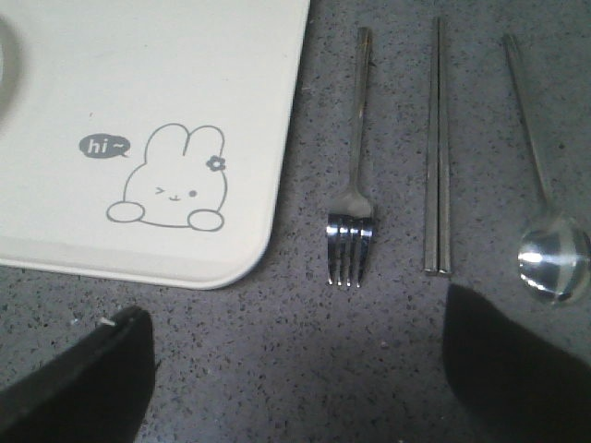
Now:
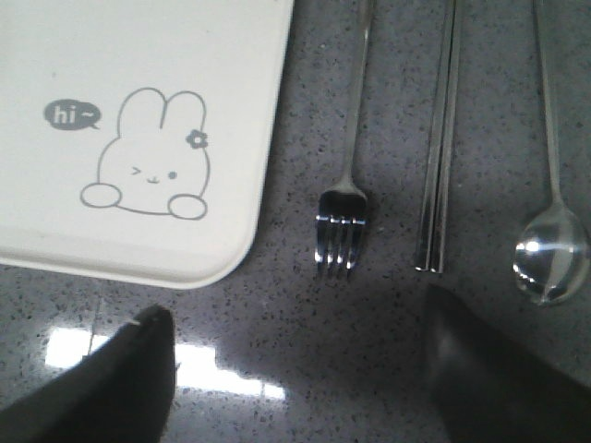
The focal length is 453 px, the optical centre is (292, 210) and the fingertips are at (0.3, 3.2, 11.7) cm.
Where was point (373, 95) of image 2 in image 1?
[373, 126]
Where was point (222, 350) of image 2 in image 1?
[235, 354]
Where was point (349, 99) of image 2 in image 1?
[352, 130]
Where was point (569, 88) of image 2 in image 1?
[548, 117]
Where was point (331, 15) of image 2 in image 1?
[333, 66]
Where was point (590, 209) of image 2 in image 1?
[584, 217]
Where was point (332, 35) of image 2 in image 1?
[335, 81]
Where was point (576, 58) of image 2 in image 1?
[551, 94]
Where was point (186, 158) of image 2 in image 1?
[206, 179]
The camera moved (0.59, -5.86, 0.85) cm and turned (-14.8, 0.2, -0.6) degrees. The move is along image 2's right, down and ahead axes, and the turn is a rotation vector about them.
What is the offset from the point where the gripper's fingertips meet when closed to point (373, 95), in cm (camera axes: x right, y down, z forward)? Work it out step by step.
Match in image 1: (373, 126)
Lens distortion: small
With the camera's turn undone = (373, 126) rotated by (14.8, -0.2, 0.6) degrees = (380, -3)
Disparity in y = -3 - 95 = -98 px
Pixels from centre = -3 - 210 = -213 px
Depth = (focal length * move down - pixels from centre * move ahead) / disparity = (453 * (-5.86) - (-213) * 0.85) / (-98) = (-2654.58 - (-181.05)) / (-98) = -2473.53 / (-98) = 25.2 cm
Right of the camera = (x - centre x) * depth / focal length = (373 - 292) * 25.2 / 453 = 4.5 cm
Down from the camera = (y - centre y) * depth / focal length = (95 - 210) * 25.2 / 453 = -6.4 cm
Offset = (right, down, depth) - fingertips = (4.5, -6.4, 25.2) - (0.3, 3.2, 11.7) = (4.2, -9.6, 13.5) cm
Between the fingers? no
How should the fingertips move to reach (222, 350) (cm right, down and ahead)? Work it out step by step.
Match in image 1: (235, 354)
Lens distortion: small
With the camera's turn undone = (235, 354) rotated by (14.8, -0.2, 0.6) degrees = (235, 232)
Disparity in y = 232 - 350 = -118 px
Pixels from centre = 232 - 210 = 22 px
Depth = (focal length * move down - pixels from centre * move ahead) / disparity = (453 * (-5.86) - 22 * 0.85) / (-118) = (-2654.58 - 18.7) / (-118) = -2673.28 / (-118) = 22.7 cm
Right of the camera = (x - centre x) * depth / focal length = (222 - 292) * 22.7 / 453 = -3.5 cm
Down from the camera = (y - centre y) * depth / focal length = (350 - 210) * 22.7 / 453 = 7.0 cm
Offset = (right, down, depth) - fingertips = (-3.5, 7.0, 22.7) - (0.3, 3.2, 11.7) = (-3.8, 3.8, 11.0) cm
Between the fingers? no
